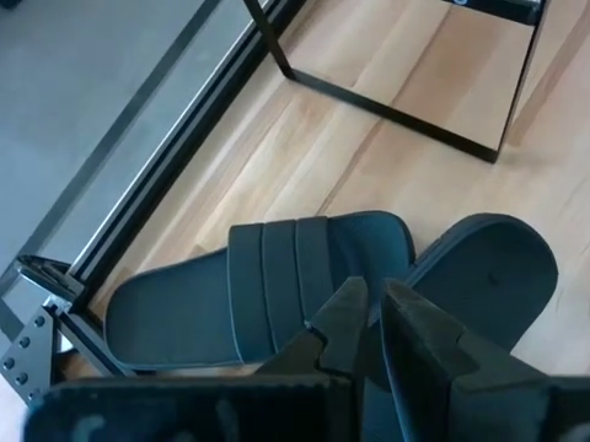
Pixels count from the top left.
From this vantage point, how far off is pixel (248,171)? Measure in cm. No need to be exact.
36 cm.
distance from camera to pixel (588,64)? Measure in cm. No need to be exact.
28 cm.
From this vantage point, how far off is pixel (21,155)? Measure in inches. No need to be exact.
70 in.
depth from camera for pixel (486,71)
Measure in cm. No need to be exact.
31 cm.
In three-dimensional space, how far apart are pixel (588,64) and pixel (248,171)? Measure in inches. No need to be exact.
11 in.
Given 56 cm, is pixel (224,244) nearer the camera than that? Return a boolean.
True
